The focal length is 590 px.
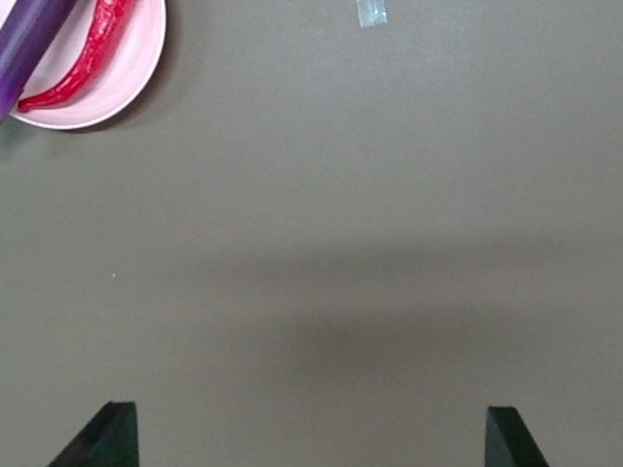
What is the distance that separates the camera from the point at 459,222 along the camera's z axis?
53.0 centimetres

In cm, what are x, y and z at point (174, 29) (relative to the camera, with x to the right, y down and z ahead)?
(-12.5, -18.6, 53.6)

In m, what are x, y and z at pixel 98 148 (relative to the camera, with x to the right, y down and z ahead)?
(-0.201, -0.081, 0.567)

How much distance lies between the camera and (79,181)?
57.6 centimetres

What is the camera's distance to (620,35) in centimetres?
48.0

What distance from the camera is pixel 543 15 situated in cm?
48.6

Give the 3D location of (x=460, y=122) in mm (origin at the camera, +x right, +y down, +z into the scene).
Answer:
(133, -99, 513)

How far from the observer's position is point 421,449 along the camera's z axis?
1.889ft

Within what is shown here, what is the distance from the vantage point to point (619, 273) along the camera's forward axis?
0.52 meters

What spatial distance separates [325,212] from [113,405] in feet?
1.32

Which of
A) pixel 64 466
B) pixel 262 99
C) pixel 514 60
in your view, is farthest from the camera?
pixel 262 99

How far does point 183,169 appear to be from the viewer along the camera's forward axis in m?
0.56

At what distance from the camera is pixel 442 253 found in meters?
0.54

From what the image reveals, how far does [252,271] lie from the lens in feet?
1.86

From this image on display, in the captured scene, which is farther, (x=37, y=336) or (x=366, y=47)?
(x=37, y=336)

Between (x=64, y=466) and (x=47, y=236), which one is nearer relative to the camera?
(x=64, y=466)

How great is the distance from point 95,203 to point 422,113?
32.1 cm

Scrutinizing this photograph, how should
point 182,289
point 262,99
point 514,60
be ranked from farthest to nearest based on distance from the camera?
point 182,289 > point 262,99 > point 514,60

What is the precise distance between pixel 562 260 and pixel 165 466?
438mm

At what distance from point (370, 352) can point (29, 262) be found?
34.4cm

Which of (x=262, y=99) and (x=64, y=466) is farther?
(x=262, y=99)

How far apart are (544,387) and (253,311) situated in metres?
0.28

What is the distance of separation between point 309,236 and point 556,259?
0.742ft
